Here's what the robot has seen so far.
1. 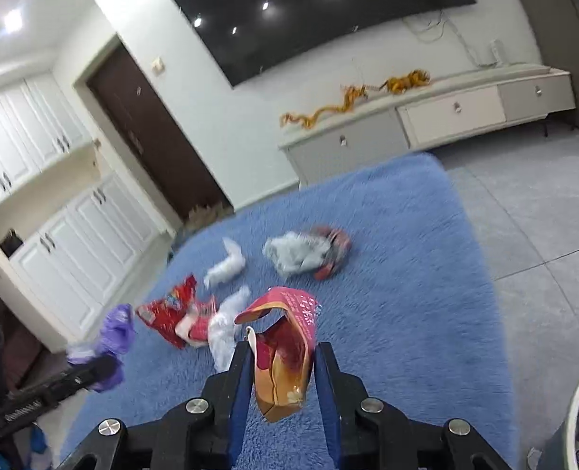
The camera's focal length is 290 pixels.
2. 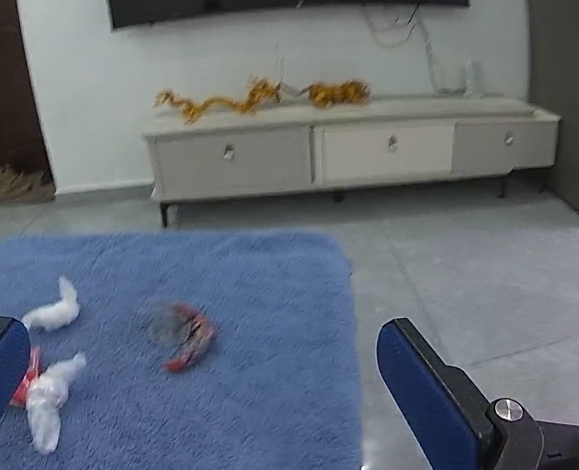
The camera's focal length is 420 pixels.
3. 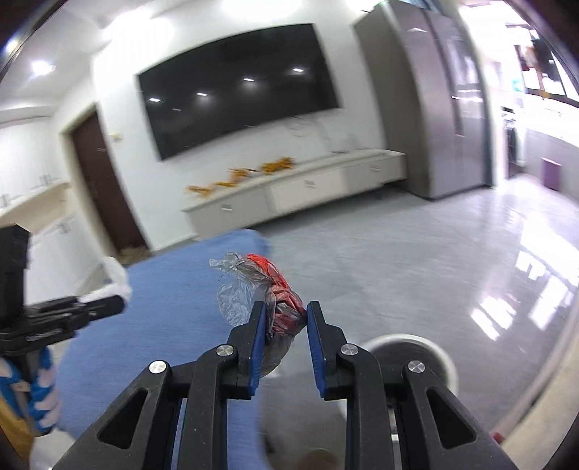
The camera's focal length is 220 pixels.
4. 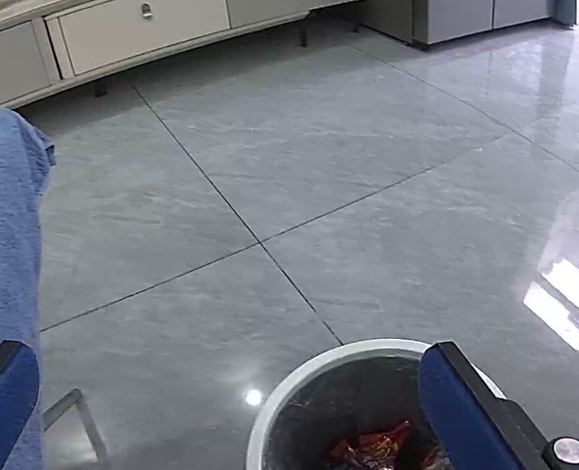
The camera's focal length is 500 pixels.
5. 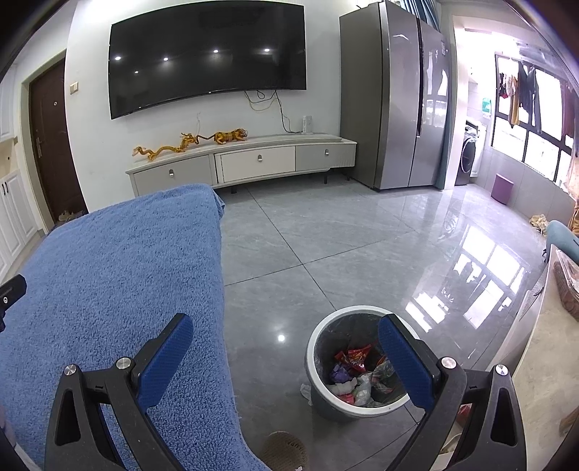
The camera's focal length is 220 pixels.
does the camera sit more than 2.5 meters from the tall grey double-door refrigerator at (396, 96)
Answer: No.
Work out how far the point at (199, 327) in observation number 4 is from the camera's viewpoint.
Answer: 0.84 meters.
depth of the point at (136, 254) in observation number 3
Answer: 2.24 meters.
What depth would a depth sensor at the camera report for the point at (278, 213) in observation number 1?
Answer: 0.55 meters.
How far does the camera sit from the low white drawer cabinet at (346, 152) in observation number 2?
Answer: 1.56 meters.
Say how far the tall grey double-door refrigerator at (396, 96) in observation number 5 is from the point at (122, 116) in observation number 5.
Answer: 2.07 meters.
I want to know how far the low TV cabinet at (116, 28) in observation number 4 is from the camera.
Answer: 1.40 meters.
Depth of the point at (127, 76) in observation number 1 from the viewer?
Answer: 2.17 meters.
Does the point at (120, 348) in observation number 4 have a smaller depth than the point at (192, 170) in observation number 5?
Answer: Yes.
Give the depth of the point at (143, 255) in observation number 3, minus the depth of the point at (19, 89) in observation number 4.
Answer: 0.81 meters.
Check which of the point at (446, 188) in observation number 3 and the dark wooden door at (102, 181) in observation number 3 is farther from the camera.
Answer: The dark wooden door at (102, 181) in observation number 3.
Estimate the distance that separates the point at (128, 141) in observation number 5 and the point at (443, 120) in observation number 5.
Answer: 2.78 meters.
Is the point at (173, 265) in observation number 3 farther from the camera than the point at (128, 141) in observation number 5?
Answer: No.
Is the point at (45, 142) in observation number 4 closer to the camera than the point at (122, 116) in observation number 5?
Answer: Yes.
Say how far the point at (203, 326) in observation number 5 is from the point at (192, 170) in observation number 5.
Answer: 1.41 meters.
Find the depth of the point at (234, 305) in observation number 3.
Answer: 0.15 meters.
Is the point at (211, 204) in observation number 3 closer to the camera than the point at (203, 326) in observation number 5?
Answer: No.
